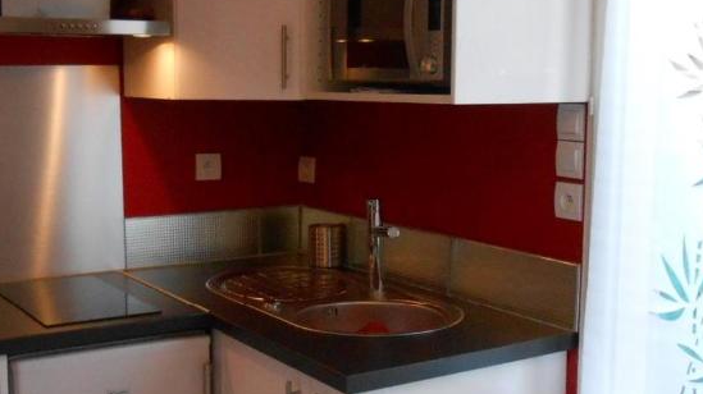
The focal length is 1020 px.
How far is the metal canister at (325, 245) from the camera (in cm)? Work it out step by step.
Opposite edges: (327, 222), (327, 269)
True size ≈ 14.0 cm
Size in pixels = 269 − 222 = 47 px
Depth = focal length × true size / size in pixels = 1020 × 14.0 / 47 = 303.8 cm
